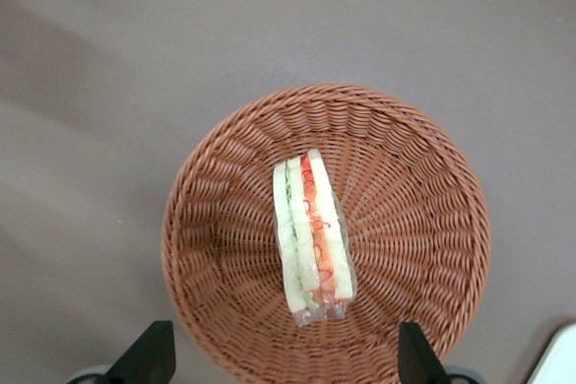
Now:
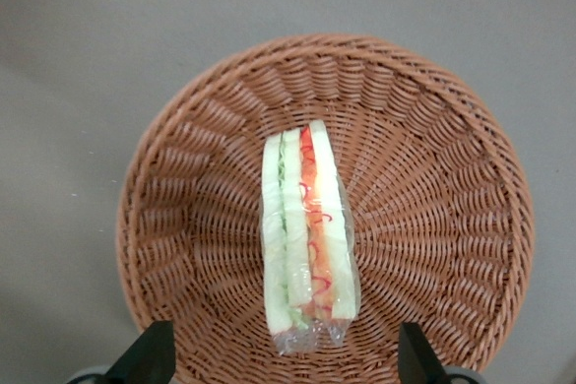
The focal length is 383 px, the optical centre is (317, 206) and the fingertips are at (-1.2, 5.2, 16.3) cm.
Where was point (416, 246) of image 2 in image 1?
[400, 243]
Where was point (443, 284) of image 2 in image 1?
[425, 272]
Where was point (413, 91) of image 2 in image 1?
[386, 122]
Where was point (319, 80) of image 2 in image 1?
[313, 118]
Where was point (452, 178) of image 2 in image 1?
[425, 187]
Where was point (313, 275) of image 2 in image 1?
[319, 268]
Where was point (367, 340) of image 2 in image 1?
[367, 323]
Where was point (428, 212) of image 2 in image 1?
[408, 215]
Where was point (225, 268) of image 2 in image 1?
[247, 272]
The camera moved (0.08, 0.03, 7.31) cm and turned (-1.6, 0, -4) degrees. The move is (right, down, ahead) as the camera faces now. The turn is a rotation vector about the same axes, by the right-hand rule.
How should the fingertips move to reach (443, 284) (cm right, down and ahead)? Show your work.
Match in image 1: (425, 272)
Lens distortion: small
With the camera's turn undone = (425, 272) rotated by (1.6, 0, 4) degrees = (420, 268)
Shift in x = 420 - 443 = -23 px
Pixels from centre = 420 - 317 = 103 px
Depth = (focal length × move right - pixels from centre × move ahead) / shift = (383 × 0.08 - 103 × 7.31) / (-23) = (30.64 - 752.93) / (-23) = -722.29 / (-23) = 31.4 cm
Right of the camera = (x - centre x) × depth / focal length = (443 - 317) × 31.4 / 383 = 10.3 cm
Down from the camera = (y - centre y) × depth / focal length = (284 - 206) × 31.4 / 383 = 6.4 cm
From the fingertips = (right, down, depth) - fingertips = (10.3, 6.4, 31.4) - (-1.2, 5.2, 16.3) = (11.5, 1.2, 15.1) cm
If I closed now, would that point be between the fingertips? no
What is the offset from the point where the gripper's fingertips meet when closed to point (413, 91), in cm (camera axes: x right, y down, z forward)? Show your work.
Match in image 1: (386, 122)
Lens distortion: small
With the camera's turn undone = (386, 122) rotated by (1.6, 0, 4) degrees = (393, 116)
Shift in y = 116 - 91 = 25 px
Pixels from centre = 116 - 206 = -90 px
Depth = (focal length × move down - pixels from centre × move ahead) / shift = (383 × 0.03 - (-90) × 7.31) / 25 = (11.49 - (-657.9)) / 25 = 669.39 / 25 = 26.8 cm
Right of the camera = (x - centre x) × depth / focal length = (413 - 317) × 26.8 / 383 = 6.7 cm
Down from the camera = (y - centre y) × depth / focal length = (91 - 206) × 26.8 / 383 = -8.0 cm
From the fingertips = (right, down, depth) - fingertips = (6.7, -8.0, 26.8) - (-1.2, 5.2, 16.3) = (7.9, -13.2, 10.5) cm
If I closed now, would that point be between the fingertips? no
